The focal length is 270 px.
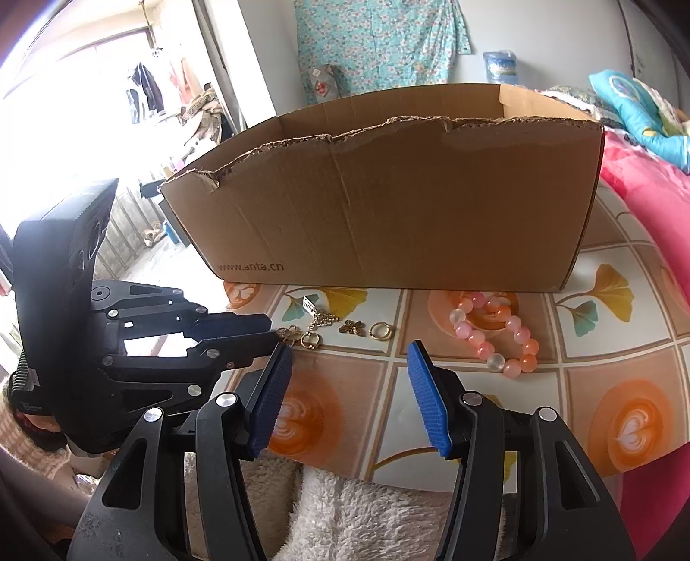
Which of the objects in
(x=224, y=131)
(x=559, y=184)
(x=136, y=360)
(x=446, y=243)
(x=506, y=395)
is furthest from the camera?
(x=224, y=131)

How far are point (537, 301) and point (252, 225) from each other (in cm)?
26.3

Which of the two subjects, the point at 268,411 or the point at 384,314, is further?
the point at 384,314

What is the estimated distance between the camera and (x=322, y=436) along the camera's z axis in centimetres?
16.4

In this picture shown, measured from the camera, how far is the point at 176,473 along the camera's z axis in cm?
4.8

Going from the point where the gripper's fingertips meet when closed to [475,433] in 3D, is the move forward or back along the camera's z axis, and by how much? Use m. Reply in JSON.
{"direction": "back", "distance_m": 0.067}

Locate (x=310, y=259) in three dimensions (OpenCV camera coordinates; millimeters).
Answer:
(-37, -24, 238)

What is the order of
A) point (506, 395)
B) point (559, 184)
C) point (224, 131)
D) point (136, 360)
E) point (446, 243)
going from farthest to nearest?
point (224, 131) → point (446, 243) → point (506, 395) → point (559, 184) → point (136, 360)

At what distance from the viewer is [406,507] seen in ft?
0.405

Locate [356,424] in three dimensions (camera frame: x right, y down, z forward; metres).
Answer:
(0.004, 0.097, 0.167)

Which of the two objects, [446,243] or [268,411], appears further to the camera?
[446,243]

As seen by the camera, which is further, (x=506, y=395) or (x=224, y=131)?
(x=224, y=131)

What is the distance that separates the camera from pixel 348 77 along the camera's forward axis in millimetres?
1650

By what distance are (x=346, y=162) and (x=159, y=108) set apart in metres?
2.304

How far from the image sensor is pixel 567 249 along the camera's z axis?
0.502 feet

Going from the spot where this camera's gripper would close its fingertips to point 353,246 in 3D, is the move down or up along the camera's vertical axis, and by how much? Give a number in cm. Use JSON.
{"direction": "up", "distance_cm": 6.8}

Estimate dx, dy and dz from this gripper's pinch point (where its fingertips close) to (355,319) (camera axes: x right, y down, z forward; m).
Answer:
(0.002, -0.006, 0.102)

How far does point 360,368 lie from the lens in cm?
19.8

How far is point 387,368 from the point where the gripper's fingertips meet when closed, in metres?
0.073

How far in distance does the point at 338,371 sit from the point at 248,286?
16.4cm

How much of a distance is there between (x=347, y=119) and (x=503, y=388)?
1.087 ft

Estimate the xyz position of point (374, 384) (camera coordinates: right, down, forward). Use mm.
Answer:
(17, 73, 185)

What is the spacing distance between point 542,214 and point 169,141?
2895 mm

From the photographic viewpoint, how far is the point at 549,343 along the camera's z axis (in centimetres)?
16.3

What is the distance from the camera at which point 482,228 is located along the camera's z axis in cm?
16.6

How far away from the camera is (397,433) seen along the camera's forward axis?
15.6cm

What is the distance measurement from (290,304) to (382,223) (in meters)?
0.130
